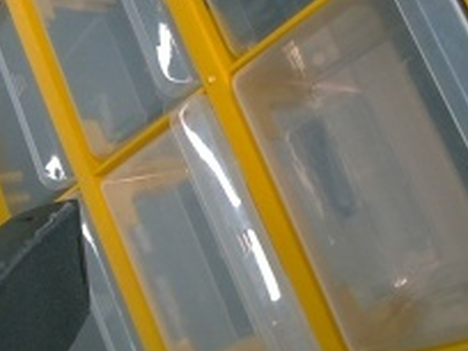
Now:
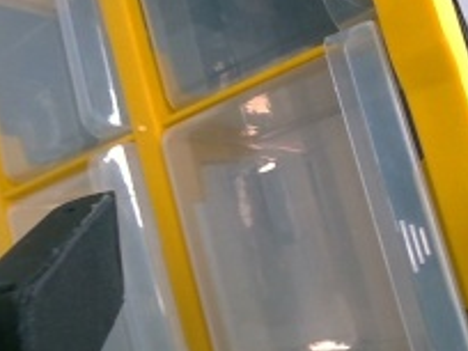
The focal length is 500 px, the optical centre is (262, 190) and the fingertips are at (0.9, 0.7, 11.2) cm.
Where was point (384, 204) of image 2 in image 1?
[453, 84]
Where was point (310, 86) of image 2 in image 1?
[355, 15]
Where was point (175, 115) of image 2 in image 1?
[239, 61]
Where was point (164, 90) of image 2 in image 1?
[224, 41]
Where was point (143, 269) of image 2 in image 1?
[232, 210]
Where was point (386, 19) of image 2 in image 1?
out of view
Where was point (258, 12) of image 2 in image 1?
out of view
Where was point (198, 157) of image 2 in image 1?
[266, 98]
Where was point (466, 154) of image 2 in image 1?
out of view
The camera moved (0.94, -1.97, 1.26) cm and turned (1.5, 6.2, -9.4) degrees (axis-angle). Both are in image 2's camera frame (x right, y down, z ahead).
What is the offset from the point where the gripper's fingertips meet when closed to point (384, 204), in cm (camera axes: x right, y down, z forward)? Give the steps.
Same point in image 1: (453, 84)
Lens distortion: small
Corrected for the turn = (453, 84) rotated by (-1.5, -6.2, 9.4) degrees = (406, 128)
Disparity in y = 128 − 204 = -76 px
Pixels from centre = 128 − 190 = -62 px
Depth = (focal length × move down − pixels from centre × move ahead) / disparity = (500 × (-1.97) − (-62) × 1.26) / (-76) = (-985 − (-78.12)) / (-76) = -906.88 / (-76) = 11.9 cm
Right of the camera = (x − centre x) × depth / focal length = (384 − 262) × 11.9 / 500 = 2.9 cm
Down from the camera = (y − centre y) × depth / focal length = (204 − 190) × 11.9 / 500 = 0.3 cm
From the fingertips = (right, down, depth) − fingertips = (2.9, 0.3, 11.9) − (0.9, 0.7, 11.2) = (2.0, -0.4, 0.7) cm
Between the fingers? maybe
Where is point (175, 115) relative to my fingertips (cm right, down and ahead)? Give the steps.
Same point in image 1: (239, 61)
Lens distortion: small
Corrected for the turn = (239, 61) rotated by (-1.5, -6.2, 9.4) degrees = (205, 67)
Disparity in y = 67 − 115 = -48 px
Pixels from centre = 67 − 190 = -123 px
Depth = (focal length × move down − pixels from centre × move ahead) / disparity = (500 × (-1.97) − (-123) × 1.26) / (-48) = (-985 − (-154.98)) / (-48) = -830.02 / (-48) = 17.3 cm
Right of the camera = (x − centre x) × depth / focal length = (175 − 262) × 17.3 / 500 = -3.0 cm
Down from the camera = (y − centre y) × depth / focal length = (115 − 190) × 17.3 / 500 = -2.6 cm
From the fingertips = (right, down, depth) − fingertips = (-3.0, -2.6, 17.3) − (0.9, 0.7, 11.2) = (-3.9, -3.3, 6.1) cm
Between the fingers? no
